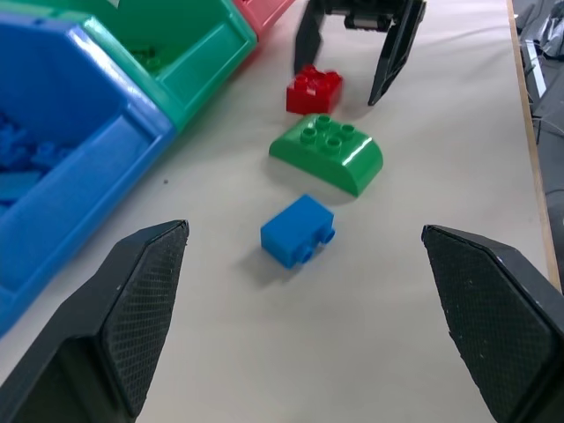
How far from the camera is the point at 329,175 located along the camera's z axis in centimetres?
19.8

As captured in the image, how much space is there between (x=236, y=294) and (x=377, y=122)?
0.15 m

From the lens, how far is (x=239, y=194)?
197mm

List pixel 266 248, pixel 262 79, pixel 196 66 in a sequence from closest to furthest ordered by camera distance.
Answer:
1. pixel 266 248
2. pixel 196 66
3. pixel 262 79

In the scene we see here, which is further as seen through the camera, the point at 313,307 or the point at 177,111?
the point at 177,111

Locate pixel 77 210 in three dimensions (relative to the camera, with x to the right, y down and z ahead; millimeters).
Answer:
(-88, -1, 149)

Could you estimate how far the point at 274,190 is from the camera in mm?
198

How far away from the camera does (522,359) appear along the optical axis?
0.06m

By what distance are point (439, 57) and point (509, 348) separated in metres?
0.29

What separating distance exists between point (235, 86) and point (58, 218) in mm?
174

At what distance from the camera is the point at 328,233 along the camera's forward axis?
0.17 metres

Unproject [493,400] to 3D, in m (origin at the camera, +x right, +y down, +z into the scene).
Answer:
(0.043, 0.039, 0.070)

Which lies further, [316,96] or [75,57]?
[316,96]

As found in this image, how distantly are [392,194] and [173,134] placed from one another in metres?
0.12

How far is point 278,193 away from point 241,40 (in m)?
0.14

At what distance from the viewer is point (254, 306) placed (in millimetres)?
150

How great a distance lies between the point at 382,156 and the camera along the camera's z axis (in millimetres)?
205

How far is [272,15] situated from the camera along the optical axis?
0.29 metres

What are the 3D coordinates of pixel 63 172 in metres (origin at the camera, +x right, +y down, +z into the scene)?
(-0.093, -0.017, 0.147)

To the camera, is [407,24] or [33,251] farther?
[407,24]

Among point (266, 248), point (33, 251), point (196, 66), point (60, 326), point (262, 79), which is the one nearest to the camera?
point (60, 326)

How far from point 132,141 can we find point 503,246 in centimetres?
16.3

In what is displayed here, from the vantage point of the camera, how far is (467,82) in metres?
0.27
